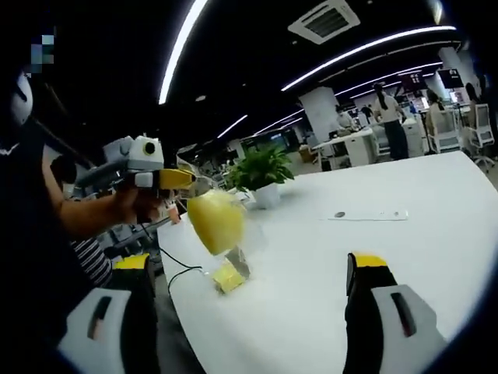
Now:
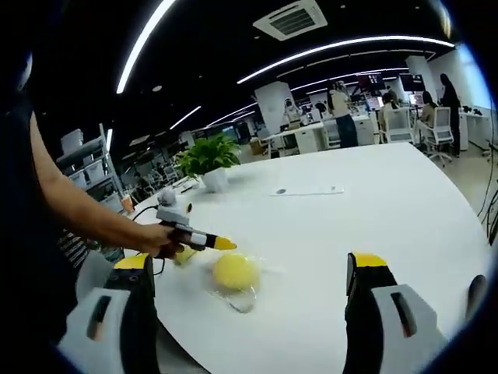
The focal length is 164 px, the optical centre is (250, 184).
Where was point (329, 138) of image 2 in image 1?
[379, 145]
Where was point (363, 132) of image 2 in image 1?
[412, 137]
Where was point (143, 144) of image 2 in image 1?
[191, 152]
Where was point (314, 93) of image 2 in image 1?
[359, 97]
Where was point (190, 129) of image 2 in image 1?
[238, 137]
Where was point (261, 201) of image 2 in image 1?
[317, 225]
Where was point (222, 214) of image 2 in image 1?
[274, 238]
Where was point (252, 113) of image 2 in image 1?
[299, 120]
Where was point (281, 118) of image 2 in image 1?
[329, 124]
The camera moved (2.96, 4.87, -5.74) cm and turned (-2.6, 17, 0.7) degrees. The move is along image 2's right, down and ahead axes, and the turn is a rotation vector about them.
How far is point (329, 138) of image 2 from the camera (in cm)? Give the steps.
Match in image 1: (379, 145)
Lens distortion: too large to triangulate
Depth by eye ~ 289.2 cm
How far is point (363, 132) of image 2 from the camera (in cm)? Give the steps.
Match in image 1: (412, 137)
Lens distortion: too large to triangulate
Depth by eye ~ 232.4 cm
